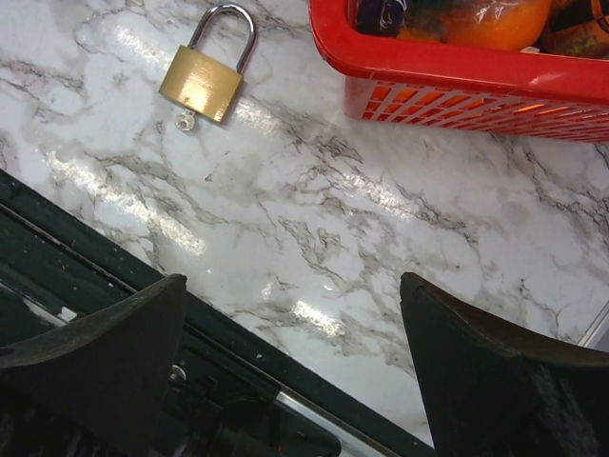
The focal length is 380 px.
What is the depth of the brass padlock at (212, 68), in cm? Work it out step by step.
Physical span ~ 6.5 cm
Opposite edges: (178, 51), (240, 82)
Apparent span = sqrt((240 - 178)**2 + (82 - 51)**2) = 69 px
Depth = focal length * physical span / apparent span = 380 * 6.5 / 69 = 35.8 cm
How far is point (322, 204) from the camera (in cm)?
37.6
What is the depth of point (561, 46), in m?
0.277
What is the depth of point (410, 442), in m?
0.399
